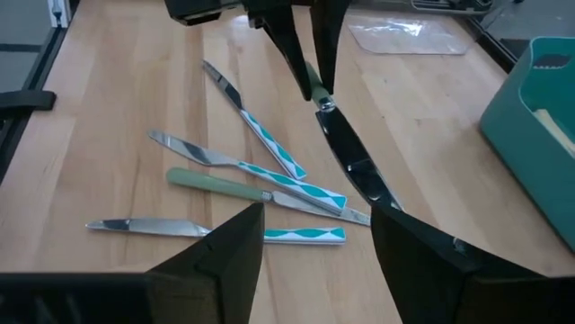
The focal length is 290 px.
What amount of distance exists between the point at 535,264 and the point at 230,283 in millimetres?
358

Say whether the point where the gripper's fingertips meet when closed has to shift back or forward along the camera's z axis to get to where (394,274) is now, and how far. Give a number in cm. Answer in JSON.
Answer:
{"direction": "back", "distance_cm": 2.2}

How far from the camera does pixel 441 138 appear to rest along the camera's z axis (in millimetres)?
386

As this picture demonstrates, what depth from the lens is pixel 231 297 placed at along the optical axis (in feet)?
0.219

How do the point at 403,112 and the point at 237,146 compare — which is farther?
the point at 403,112

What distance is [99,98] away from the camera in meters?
0.332

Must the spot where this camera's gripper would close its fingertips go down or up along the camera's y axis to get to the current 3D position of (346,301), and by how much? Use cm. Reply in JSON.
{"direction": "down", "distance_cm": 9.8}

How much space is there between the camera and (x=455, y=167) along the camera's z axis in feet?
1.171

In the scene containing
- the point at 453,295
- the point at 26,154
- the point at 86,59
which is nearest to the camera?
the point at 453,295

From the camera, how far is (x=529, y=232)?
0.317 m

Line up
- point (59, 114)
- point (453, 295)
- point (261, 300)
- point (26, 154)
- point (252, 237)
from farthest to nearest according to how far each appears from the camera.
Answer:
point (59, 114), point (26, 154), point (261, 300), point (252, 237), point (453, 295)

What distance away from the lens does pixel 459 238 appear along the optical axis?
298 mm

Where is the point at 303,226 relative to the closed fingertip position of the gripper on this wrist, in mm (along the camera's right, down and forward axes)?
(3, 42, 168)

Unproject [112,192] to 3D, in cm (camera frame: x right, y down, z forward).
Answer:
(-16.3, 2.7, 26.7)

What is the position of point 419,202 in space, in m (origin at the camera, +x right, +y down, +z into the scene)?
(0.142, 0.042, 0.317)

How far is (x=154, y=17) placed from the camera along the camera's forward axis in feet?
1.451

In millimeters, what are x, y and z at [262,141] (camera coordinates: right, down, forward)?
(-30, -24, 331)

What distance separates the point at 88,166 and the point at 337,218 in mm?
248

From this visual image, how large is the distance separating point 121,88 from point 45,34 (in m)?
0.152

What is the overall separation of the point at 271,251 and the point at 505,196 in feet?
0.946

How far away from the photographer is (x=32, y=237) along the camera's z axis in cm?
23.4

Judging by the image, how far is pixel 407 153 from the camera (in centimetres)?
35.8

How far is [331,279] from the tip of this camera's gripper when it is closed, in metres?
0.166

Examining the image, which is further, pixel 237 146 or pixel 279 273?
pixel 237 146

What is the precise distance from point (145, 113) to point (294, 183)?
0.188 m

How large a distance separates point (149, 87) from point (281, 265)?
0.265 meters

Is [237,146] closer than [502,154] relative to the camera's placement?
Yes
